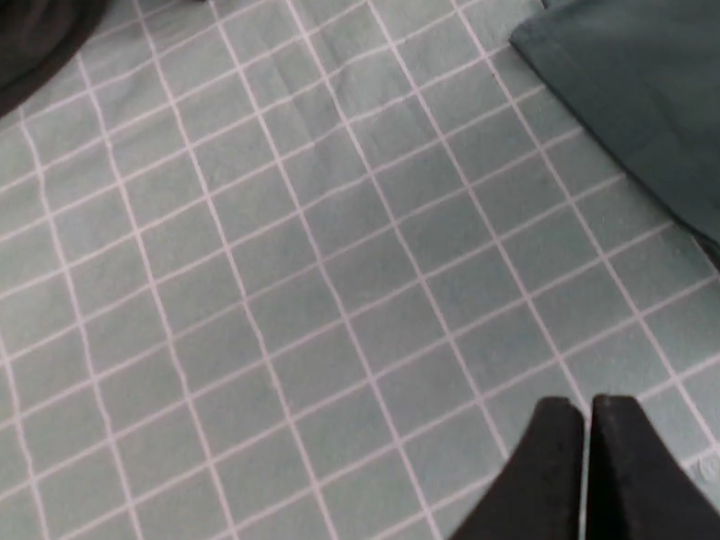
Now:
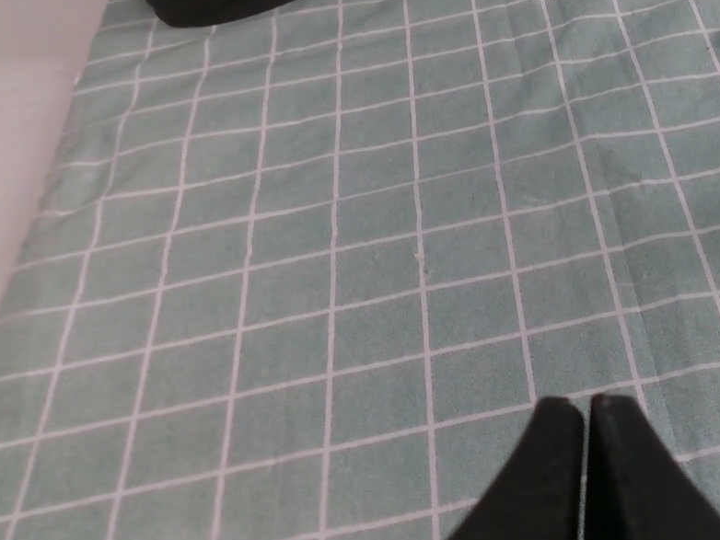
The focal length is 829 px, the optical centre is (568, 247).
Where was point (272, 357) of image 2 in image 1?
[169, 530]
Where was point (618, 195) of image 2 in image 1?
[447, 273]
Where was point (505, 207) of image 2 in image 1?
[342, 309]
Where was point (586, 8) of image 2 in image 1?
[356, 44]
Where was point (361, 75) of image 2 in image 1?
[144, 178]
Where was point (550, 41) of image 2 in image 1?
[330, 95]
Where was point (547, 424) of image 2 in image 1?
on the gripper
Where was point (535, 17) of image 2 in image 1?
[305, 63]
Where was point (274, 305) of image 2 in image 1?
[152, 474]
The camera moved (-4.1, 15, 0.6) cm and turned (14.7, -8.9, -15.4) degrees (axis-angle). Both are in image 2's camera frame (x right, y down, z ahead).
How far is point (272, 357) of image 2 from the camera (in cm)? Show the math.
Same point in image 1: (169, 530)
Lens distortion: small
Corrected for the turn = (169, 530) rotated by (-14.7, 8.9, 15.4) degrees = (193, 652)
Shift in y = 652 - 357 = 295 px
Pixels from centre = 652 - 247 = 405 px
Depth = (focal length × move down - pixels from centre × move ahead) / shift = (829 × 15 - 405 × 0.6) / 295 = (12435 - 243) / 295 = 12192 / 295 = 41.3 cm
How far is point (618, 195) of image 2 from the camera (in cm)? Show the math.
Same point in image 1: (447, 273)
Lens distortion: small
Corrected for the turn = (447, 273) rotated by (-14.7, 8.9, 15.4) degrees = (542, 472)
Shift in y = 472 - 195 = 277 px
Pixels from centre = 472 - 247 = 225 px
Depth = (focal length × move down - pixels from centre × move ahead) / shift = (829 × 15 - 225 × 0.6) / 277 = (12435 - 135) / 277 = 12300 / 277 = 44.4 cm
